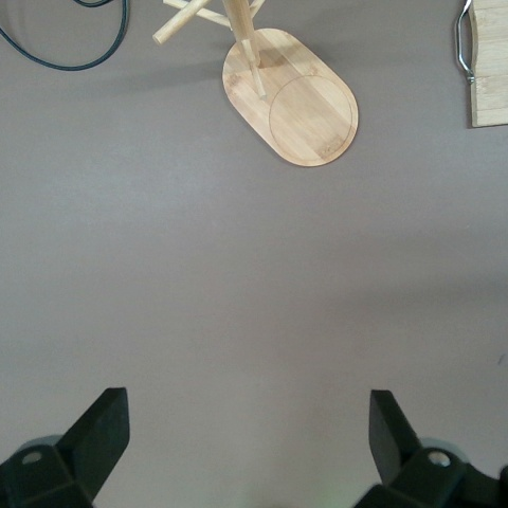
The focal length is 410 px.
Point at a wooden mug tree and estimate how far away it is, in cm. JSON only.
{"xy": [290, 97], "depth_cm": 58.9}
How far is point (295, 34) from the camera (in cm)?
58.6
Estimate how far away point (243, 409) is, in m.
0.668
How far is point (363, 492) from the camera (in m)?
0.682
